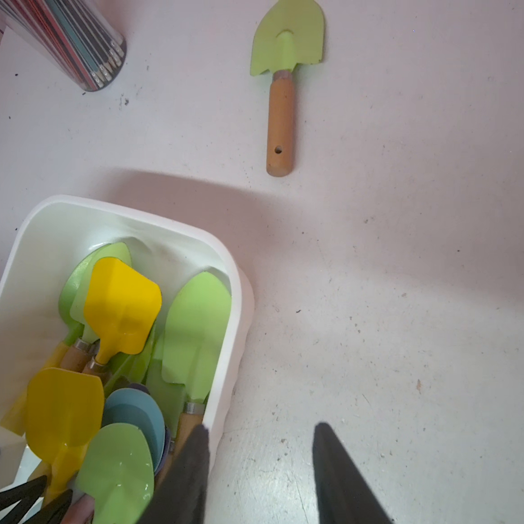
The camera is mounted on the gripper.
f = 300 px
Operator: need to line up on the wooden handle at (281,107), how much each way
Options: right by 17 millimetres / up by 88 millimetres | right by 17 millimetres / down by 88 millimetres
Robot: right by 17 millimetres / up by 88 millimetres
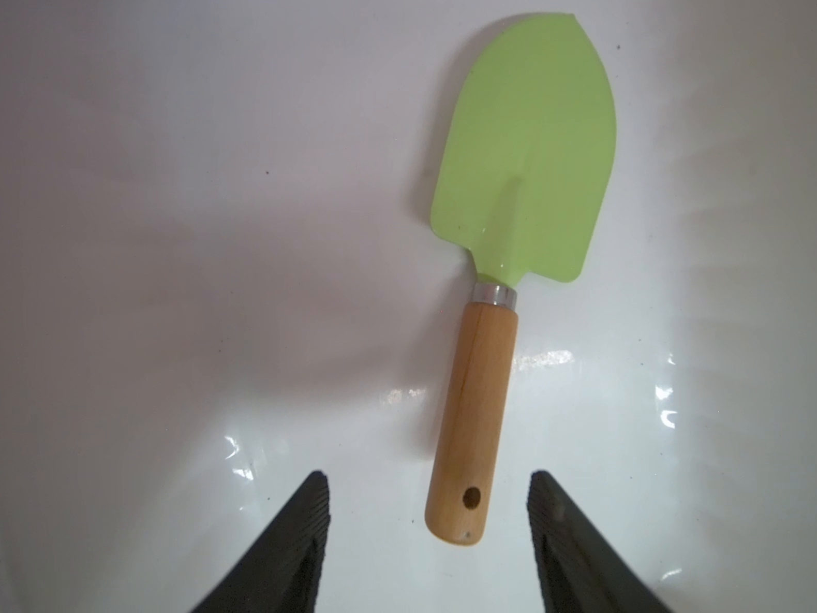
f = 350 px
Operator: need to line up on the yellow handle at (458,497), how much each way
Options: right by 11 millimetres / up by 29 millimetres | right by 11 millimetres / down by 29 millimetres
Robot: right by 11 millimetres / down by 29 millimetres
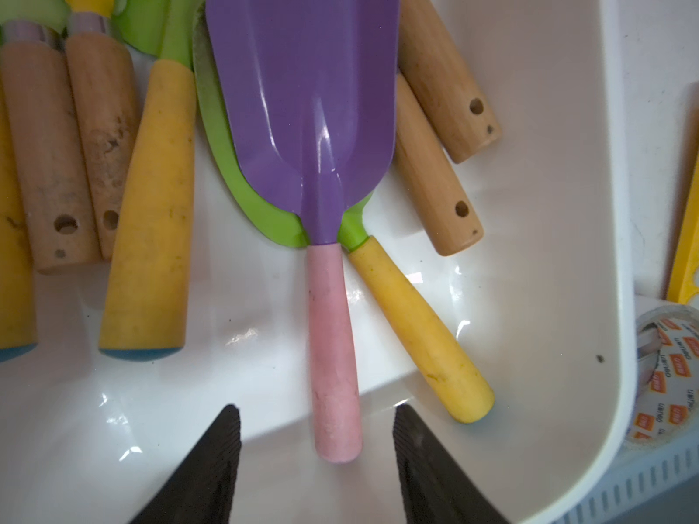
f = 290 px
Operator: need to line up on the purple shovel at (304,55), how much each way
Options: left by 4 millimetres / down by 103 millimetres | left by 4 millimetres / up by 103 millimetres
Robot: left by 4 millimetres / up by 103 millimetres
